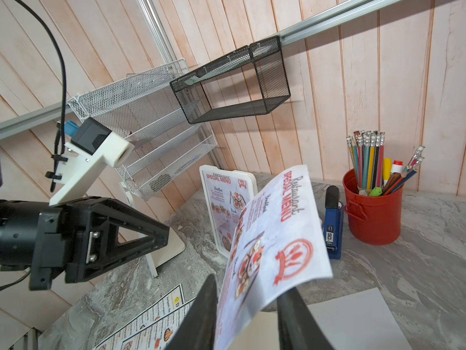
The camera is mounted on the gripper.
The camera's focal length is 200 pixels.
* **the pinkish SPECIAL MENU sheet at (x=283, y=242) left or right of hand:** right
* **forward reach from fingertips to the pinkish SPECIAL MENU sheet at (x=283, y=242):** 7 millimetres
* **wrist-cam vertical offset from the gripper's centerline to the pinkish SPECIAL MENU sheet at (x=283, y=242):** 18 millimetres up
